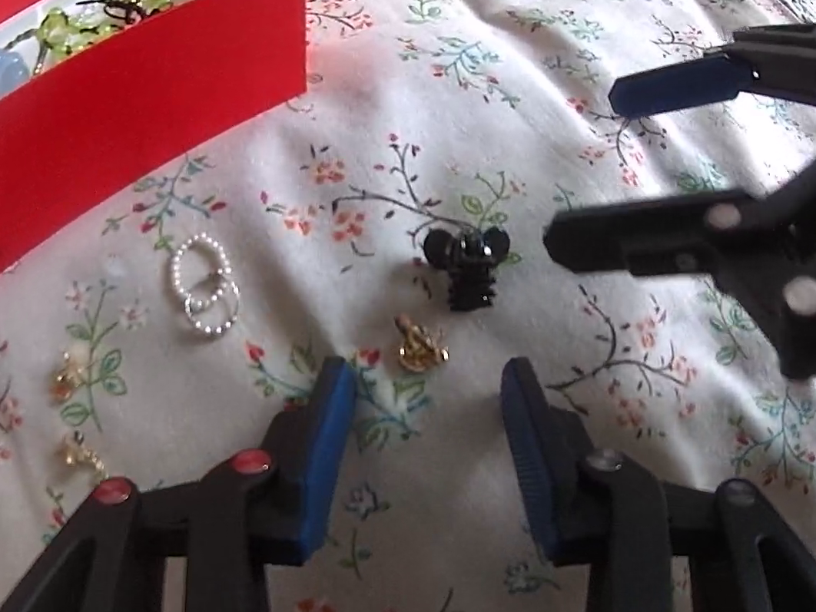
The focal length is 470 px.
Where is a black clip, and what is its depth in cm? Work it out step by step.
Pixel: (467, 268)
Edges: (465, 231), (469, 311)
Span in the image = √((469 - 465)² + (311 - 231)²) = 80 px
True span ≈ 2.3 cm
Depth = focal length × true span / span in the image = 470 × 2.3 / 80 = 13.5 cm
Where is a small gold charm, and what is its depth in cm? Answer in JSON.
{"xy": [417, 349], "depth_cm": 12.7}
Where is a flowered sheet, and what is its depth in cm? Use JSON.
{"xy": [521, 3], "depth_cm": 23.8}
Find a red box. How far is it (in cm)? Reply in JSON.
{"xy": [83, 133], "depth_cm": 11.1}
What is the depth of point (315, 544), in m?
0.068
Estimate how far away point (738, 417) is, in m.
0.129
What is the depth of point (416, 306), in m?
0.134
